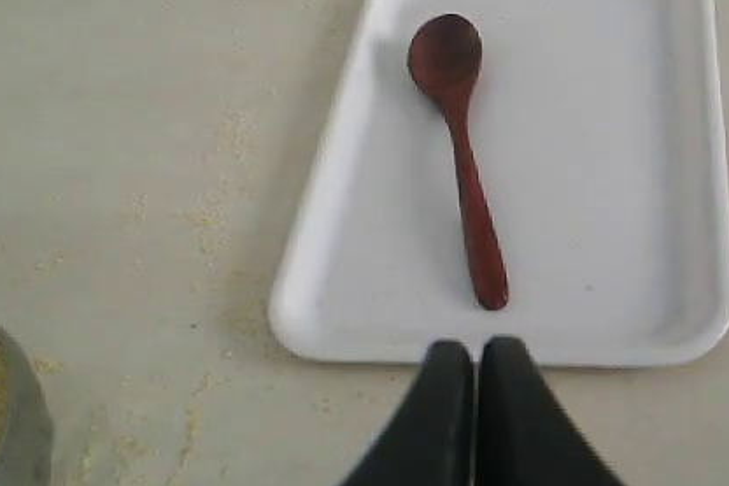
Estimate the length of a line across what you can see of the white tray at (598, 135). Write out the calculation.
Actual span ≈ 19.8 cm
Edges: (310, 174), (723, 148)
Span in pixels = √((723 - 310)² + (174 - 148)²) = 414 px
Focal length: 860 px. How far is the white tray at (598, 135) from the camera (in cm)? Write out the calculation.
Distance from the camera = focal length × actual span / span in pixels = 860 × 19.8 / 414 = 41.1 cm
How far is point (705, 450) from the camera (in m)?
0.311
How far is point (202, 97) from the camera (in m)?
0.504
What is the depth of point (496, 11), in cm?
49.3
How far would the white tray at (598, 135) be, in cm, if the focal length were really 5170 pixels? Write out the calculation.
Distance from the camera = focal length × actual span / span in pixels = 5170 × 19.8 / 414 = 247.3 cm
